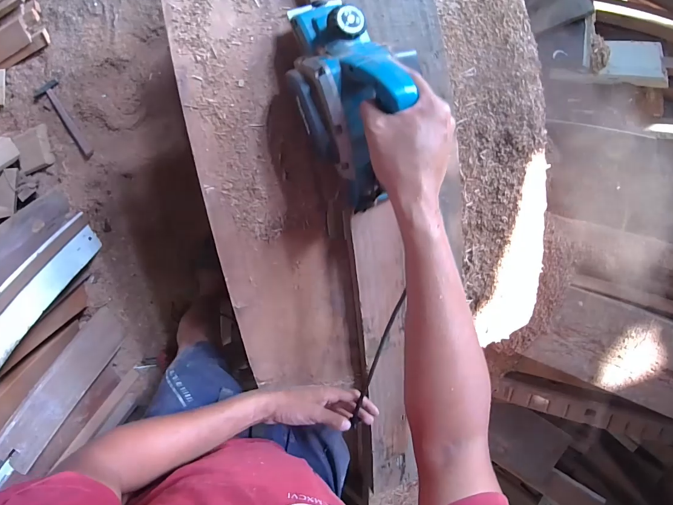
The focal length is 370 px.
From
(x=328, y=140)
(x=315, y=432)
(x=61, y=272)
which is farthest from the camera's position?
(x=61, y=272)

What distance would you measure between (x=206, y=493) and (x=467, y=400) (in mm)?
256

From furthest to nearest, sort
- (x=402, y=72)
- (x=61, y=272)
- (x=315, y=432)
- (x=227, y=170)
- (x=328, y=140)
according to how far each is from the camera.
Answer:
(x=61, y=272) > (x=315, y=432) > (x=227, y=170) > (x=328, y=140) > (x=402, y=72)

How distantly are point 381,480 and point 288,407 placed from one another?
44.7 cm

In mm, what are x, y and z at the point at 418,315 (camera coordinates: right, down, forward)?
(79, 59, 347)

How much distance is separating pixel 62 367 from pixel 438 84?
1.184 metres

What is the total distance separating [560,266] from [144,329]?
136.2cm

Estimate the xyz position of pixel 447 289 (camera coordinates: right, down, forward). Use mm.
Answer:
(104, 34, 336)

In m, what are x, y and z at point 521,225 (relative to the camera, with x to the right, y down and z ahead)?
(0.356, -0.052, 0.651)

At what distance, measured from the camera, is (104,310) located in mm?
1072

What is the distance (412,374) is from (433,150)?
0.715 feet

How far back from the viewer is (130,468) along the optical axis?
1.037ft

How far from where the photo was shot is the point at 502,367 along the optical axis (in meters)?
1.226

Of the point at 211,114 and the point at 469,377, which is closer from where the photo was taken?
the point at 469,377

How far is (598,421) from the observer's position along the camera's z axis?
39.19 inches

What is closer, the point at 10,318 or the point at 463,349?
the point at 463,349

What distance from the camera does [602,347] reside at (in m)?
0.909

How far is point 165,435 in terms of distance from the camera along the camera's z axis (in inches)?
14.36

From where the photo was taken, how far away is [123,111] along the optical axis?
94.4 centimetres

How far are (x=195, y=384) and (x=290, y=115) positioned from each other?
45.4cm

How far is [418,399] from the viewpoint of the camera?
350mm

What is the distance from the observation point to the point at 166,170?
1097mm
